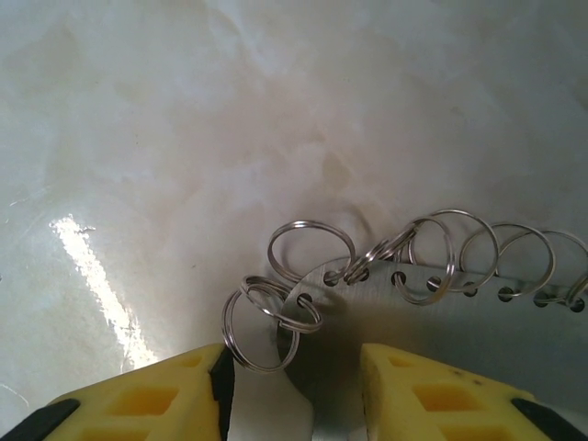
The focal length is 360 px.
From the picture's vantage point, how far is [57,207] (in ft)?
0.337

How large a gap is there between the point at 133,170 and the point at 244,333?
5.6cm

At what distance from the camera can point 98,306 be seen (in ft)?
0.336

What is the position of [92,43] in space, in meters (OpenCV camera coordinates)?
(-0.059, -0.052, 0.104)

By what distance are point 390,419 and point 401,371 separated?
1.0 centimetres

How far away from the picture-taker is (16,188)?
0.337 ft

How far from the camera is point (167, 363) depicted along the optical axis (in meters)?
0.079

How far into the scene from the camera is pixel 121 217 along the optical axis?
0.103 m

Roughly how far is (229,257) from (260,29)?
0.066m

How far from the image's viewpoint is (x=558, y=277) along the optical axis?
0.103m

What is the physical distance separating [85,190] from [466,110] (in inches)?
4.40

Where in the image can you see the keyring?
(429, 300)

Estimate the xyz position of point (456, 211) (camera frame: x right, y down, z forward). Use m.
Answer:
(0.046, -0.004, 0.103)

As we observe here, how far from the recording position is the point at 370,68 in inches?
4.08

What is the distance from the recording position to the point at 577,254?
103 mm
